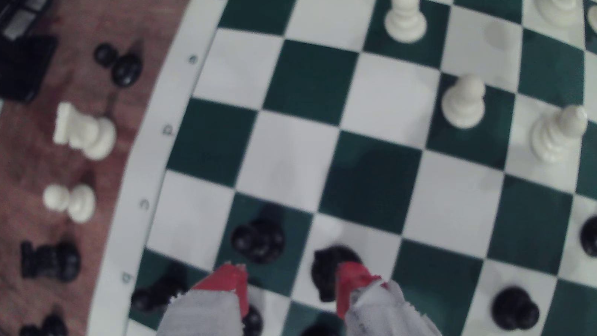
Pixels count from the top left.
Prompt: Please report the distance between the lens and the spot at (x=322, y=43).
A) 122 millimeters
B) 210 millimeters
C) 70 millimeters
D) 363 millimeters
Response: B

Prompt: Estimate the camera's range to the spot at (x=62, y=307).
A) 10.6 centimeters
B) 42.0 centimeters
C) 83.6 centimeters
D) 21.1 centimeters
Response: D

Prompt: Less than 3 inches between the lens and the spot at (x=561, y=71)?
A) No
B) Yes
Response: A

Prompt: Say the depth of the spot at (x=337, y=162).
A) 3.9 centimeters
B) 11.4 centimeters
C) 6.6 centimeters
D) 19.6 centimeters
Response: D

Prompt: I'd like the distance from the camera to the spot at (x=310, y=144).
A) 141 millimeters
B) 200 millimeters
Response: B

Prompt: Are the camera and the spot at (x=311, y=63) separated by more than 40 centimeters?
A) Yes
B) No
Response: B

